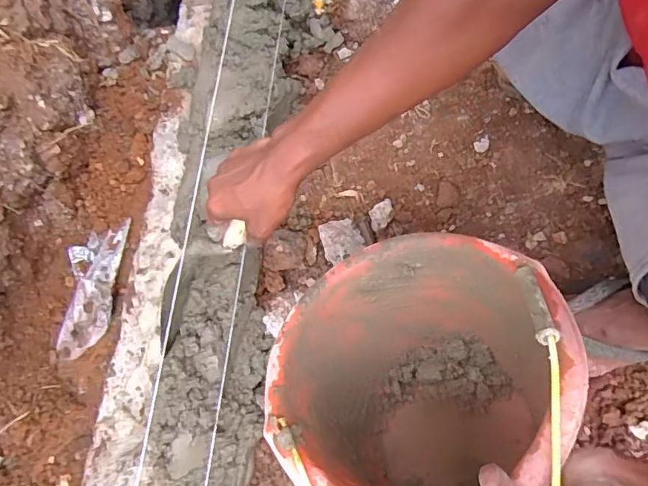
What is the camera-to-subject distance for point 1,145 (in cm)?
61.0

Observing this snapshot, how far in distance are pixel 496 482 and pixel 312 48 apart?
62.4 cm

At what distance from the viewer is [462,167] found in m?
0.68

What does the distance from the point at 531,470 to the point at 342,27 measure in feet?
2.08

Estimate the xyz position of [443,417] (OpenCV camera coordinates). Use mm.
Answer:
(138, 199, 565)

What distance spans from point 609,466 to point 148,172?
635 mm

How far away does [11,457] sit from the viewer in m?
0.62

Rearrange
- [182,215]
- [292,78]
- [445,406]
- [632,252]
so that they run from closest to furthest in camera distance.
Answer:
[632,252]
[445,406]
[182,215]
[292,78]

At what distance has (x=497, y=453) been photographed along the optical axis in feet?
1.72

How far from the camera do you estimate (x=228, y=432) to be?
0.61 m

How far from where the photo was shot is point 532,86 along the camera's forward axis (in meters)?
0.51

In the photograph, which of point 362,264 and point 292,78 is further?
point 292,78

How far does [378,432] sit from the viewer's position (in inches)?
22.87

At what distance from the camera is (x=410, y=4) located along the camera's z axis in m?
0.35

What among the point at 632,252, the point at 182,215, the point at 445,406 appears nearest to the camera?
the point at 632,252

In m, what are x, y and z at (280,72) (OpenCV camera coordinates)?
(-0.063, -0.246, 0.689)

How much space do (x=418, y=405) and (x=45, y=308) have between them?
1.672 ft

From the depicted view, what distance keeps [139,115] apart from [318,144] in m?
0.42

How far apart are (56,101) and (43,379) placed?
36.7cm

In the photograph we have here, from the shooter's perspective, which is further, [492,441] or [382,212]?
[382,212]

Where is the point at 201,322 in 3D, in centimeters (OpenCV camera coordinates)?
(-14.9, 9.6, 60.0)

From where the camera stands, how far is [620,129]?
428 millimetres

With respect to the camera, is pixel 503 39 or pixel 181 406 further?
pixel 181 406
